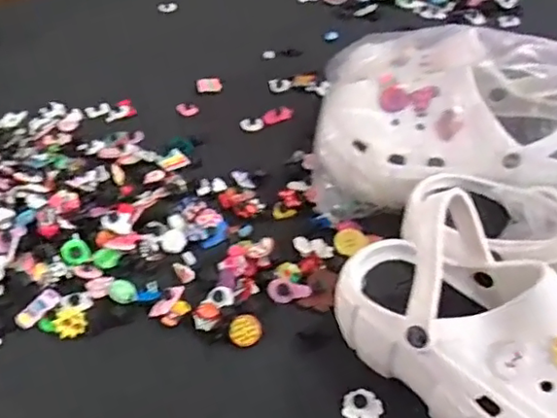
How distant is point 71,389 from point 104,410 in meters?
0.03

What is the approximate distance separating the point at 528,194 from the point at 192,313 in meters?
0.29

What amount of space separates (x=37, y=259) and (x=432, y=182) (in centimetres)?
37.0

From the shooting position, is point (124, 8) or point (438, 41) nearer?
point (438, 41)

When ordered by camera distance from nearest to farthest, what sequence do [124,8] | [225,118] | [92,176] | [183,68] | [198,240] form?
[198,240] → [92,176] → [225,118] → [183,68] → [124,8]

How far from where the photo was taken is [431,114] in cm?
55.3

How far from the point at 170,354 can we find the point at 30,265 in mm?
161

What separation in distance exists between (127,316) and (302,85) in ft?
1.26

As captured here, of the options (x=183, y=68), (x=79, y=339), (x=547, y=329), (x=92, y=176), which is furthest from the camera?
(x=183, y=68)

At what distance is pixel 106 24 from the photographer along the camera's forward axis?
1.00 metres

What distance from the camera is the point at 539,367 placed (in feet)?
1.27

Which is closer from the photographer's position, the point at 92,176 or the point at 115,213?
the point at 115,213

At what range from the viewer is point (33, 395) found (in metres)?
0.47

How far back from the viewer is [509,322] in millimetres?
395

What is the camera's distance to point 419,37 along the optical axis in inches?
25.06

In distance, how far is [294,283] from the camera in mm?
527

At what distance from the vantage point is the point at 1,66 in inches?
37.00

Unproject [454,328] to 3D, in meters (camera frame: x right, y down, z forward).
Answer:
(0.118, 0.081, 0.404)

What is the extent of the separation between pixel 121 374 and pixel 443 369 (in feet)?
0.87

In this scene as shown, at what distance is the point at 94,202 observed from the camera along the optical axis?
1.914 ft

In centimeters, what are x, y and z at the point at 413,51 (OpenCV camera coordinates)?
(13.9, -16.3, 63.5)

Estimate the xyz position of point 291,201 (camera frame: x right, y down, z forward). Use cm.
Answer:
(1.1, -0.6, 60.3)
